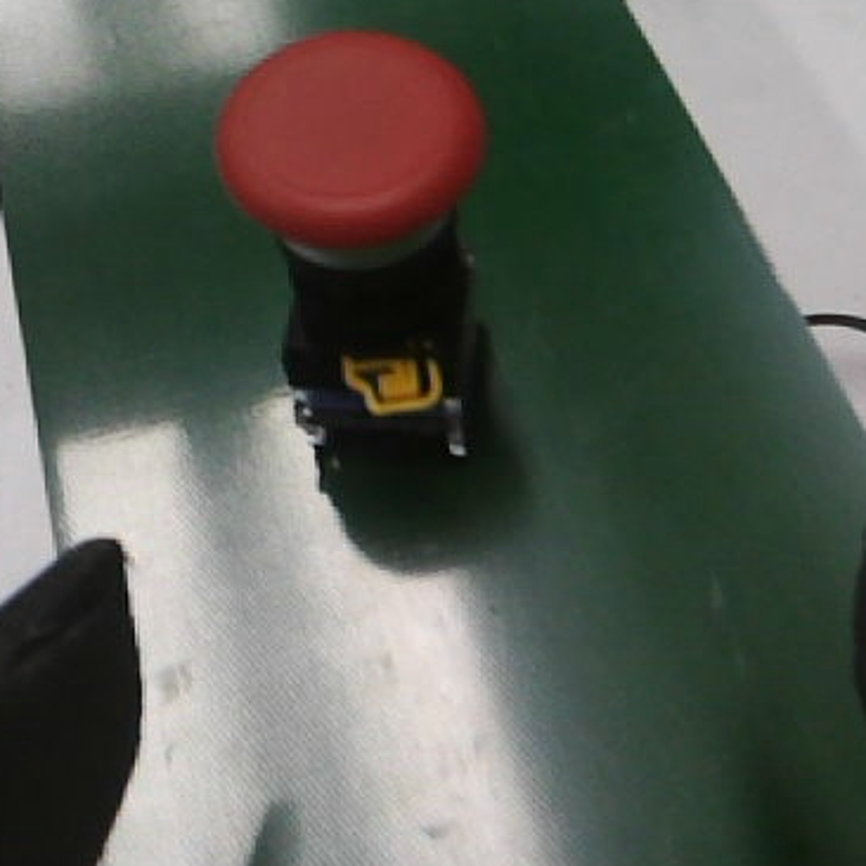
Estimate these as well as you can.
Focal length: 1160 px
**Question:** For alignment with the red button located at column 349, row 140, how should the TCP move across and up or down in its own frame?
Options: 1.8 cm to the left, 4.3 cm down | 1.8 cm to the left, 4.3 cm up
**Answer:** 1.8 cm to the left, 4.3 cm up

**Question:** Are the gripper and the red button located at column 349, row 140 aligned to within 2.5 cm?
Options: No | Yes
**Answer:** No

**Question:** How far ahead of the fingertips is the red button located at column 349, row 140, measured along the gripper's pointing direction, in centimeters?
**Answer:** 2.5 cm.

